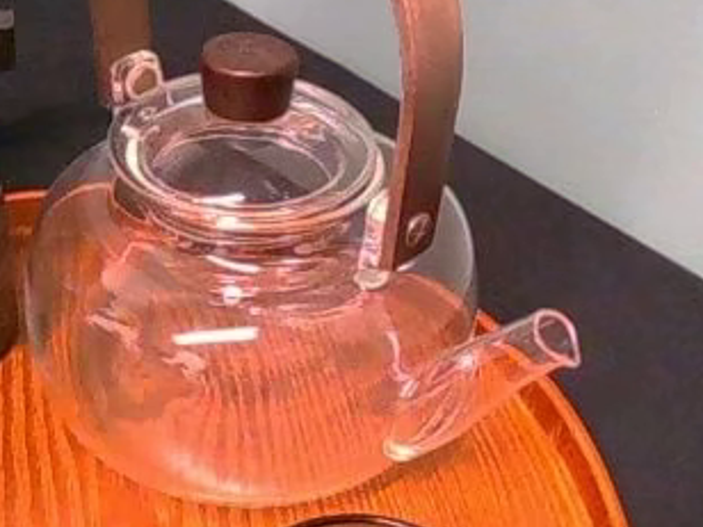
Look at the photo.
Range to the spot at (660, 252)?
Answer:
Around 424 millimeters.
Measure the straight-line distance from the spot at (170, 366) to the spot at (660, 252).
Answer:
It comes to 267 millimeters.
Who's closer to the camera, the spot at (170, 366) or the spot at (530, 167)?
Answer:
The spot at (170, 366) is nearer.
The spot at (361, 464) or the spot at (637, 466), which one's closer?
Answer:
The spot at (361, 464), I think.
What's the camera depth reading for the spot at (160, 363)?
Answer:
It's 243 millimeters away.
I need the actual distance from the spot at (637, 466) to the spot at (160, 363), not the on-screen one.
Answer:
About 167 millimeters.
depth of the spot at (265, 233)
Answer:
The camera is 239 millimeters from the spot at (265, 233).
